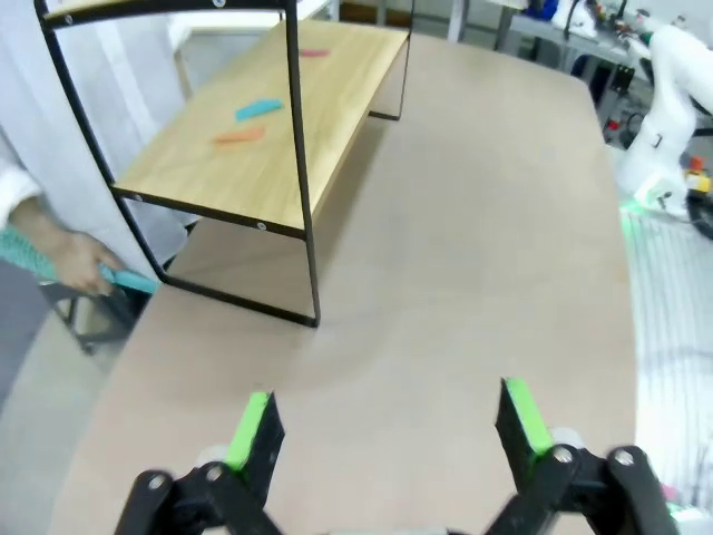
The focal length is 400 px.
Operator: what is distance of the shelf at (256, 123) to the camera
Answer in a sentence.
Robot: The camera is 37.4 cm from the shelf at (256, 123).
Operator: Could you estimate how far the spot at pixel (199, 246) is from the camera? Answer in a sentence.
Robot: It's roughly 48.9 cm from the lens.
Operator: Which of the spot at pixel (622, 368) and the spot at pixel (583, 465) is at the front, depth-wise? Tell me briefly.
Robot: Going with the spot at pixel (583, 465).
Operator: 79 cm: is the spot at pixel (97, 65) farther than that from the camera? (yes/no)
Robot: No.
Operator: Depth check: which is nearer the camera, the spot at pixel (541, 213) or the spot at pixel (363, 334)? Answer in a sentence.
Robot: The spot at pixel (363, 334) is in front.
